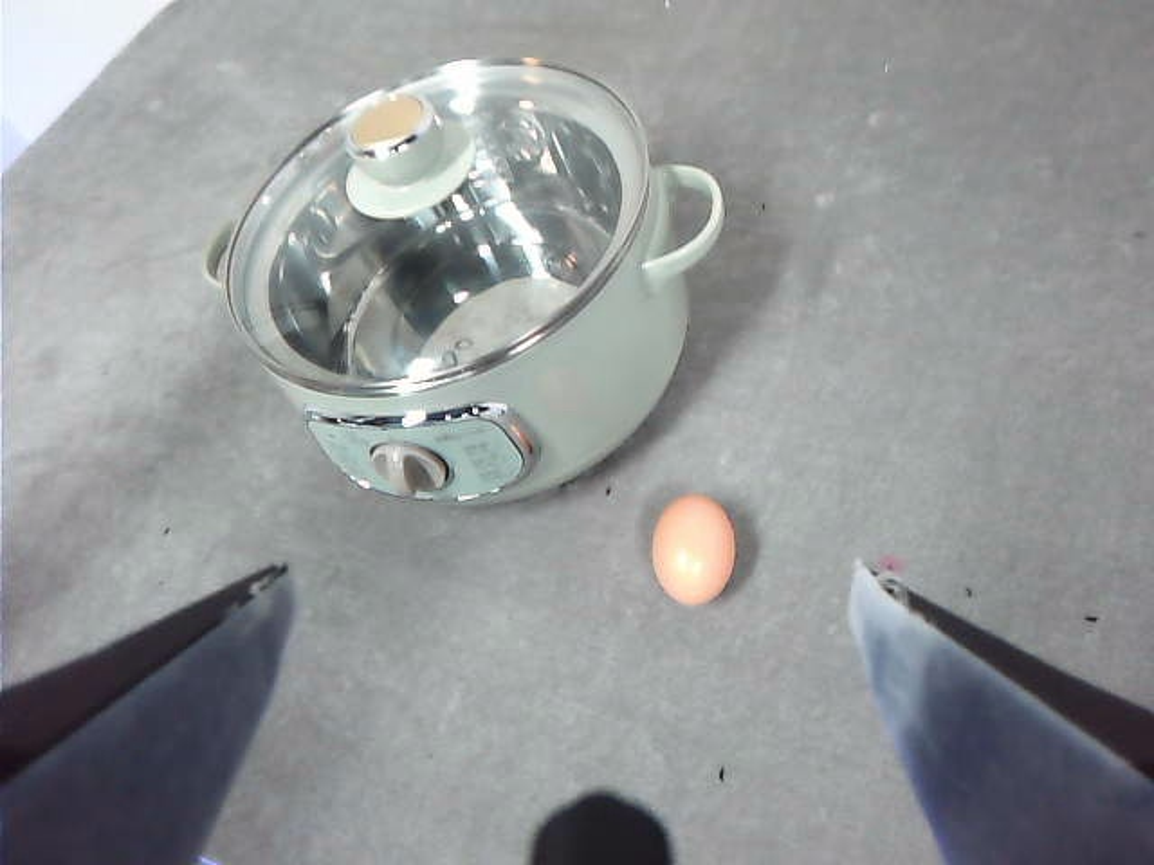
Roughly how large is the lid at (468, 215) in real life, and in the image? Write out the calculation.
True span ≈ 23.8 cm
Edge pixels: (231, 308), (644, 147)
Apparent span = √((644 − 231)² + (308 − 147)²) = 443 px
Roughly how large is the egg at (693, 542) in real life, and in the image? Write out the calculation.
True span ≈ 5.7 cm
Edge pixels: (693, 494), (693, 604)
Apparent span = 604 − 494 = 110 px
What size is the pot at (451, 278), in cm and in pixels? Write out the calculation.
True span ≈ 23.8 cm
Edge pixels: (316, 438), (636, 119)
Apparent span = √((636 − 316)² + (438 − 119)²) = 452 px
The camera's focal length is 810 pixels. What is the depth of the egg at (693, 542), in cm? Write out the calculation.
Distance from the camera = focal length × true span / apparent span = 810 × 5.7 / 110 = 42.0 cm
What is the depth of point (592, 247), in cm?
49.8
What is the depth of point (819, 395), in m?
0.479
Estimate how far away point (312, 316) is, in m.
0.488
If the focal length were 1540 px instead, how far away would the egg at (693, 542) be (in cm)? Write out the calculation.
Distance from the camera = focal length × true span / apparent span = 1540 × 5.7 / 110 = 79.8 cm
